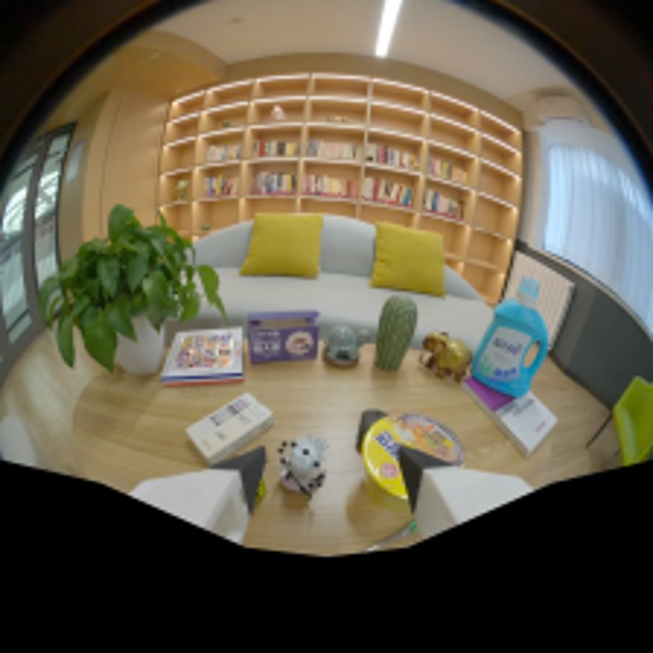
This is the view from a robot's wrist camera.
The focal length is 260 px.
pixel (505, 397)-the potted plant at pixel (123, 292) closer to camera = potted plant at pixel (123, 292)
how much farther pixel (214, 339) is than the round yellow packet at pixel (392, 450) (cm) = 30.5
sensor-to-white box at pixel (228, 427) distance (cm) = 37.8
farther-by the black-and-white dice-like cube at pixel (301, 464) vs pixel (220, 517) (cm) = 20.4
camera depth of the purple box at pixel (284, 336) (cm) = 56.2
point-to-point distance the white box at pixel (228, 427)–the blue detergent bottle at pixel (511, 351) (cm) = 59.4
d(the round yellow packet at pixel (392, 450), the picture book at pixel (202, 354)) (cm) = 45.7
